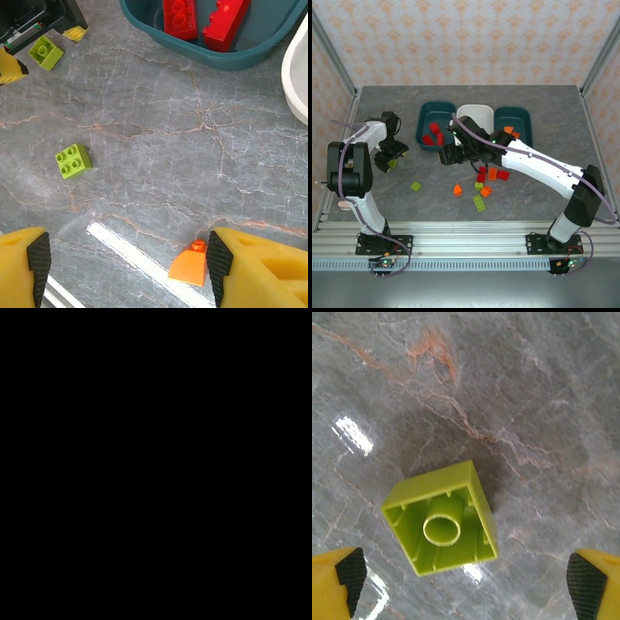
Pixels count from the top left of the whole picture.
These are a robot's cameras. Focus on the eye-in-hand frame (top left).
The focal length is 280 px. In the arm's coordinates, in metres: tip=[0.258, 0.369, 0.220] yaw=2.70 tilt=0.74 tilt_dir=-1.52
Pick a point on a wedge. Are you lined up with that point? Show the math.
Wedge: pixel (189, 269)
Going straight down, the gripper lands at: (207, 204)
Error right in the image ≈ -0.014 m
Error up in the image ≈ -0.054 m
Image right, in the arm's axes = (cos(yaw), sin(yaw)) = (cos(2.70), sin(2.70)) = (-0.904, 0.427)
Image up, in the arm's axes = (-sin(yaw), cos(yaw)) = (-0.427, -0.904)
Move = error right × image right + error up × image up = -0.014 × (-0.904, 0.427) + (-0.054) × (-0.427, -0.904) = (0.036, 0.043) m
Goal = tip + move = (0.258, 0.369) + (0.036, 0.043) = (0.294, 0.412) m
Distance to move = √(0.036² + 0.043²) = 0.056 m
Lined up (within 0.02 m)? 0.056 ≥ 0.02, so no
